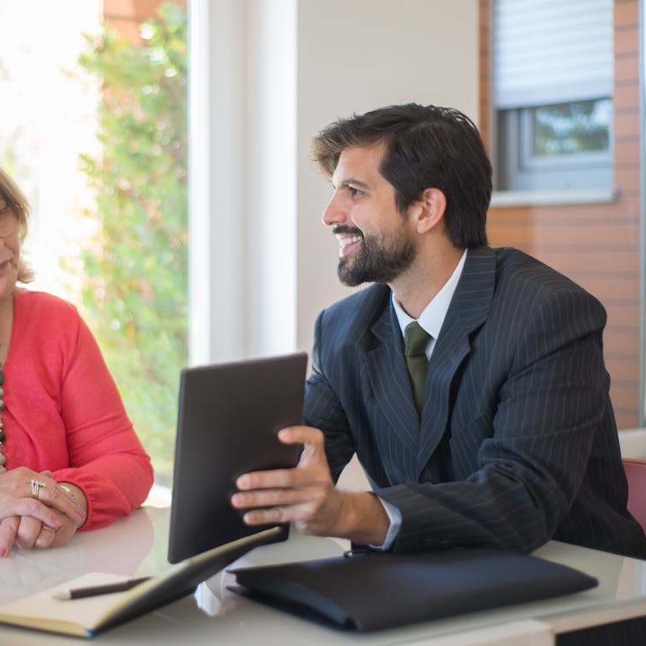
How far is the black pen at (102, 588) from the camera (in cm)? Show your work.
Edge pixels: (54, 596), (148, 580)
True size across the line of sight ≈ 11.7 cm
Size in pixels = √((148 - 54)² + (596 - 580)²) = 95 px
Focal length ≈ 1020 px
Depth = focal length × true size / size in pixels = 1020 × 11.7 / 95 = 125.6 cm
